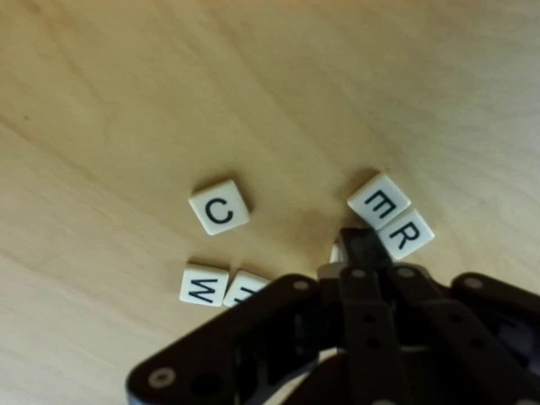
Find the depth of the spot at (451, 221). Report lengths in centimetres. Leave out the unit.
16.9
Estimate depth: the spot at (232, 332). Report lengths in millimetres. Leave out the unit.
99
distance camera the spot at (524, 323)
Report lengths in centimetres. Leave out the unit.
10.3
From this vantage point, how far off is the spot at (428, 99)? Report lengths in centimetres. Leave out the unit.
14.4
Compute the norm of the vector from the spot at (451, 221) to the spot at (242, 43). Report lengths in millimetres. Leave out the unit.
109
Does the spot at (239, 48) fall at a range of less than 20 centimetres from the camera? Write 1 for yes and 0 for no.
1
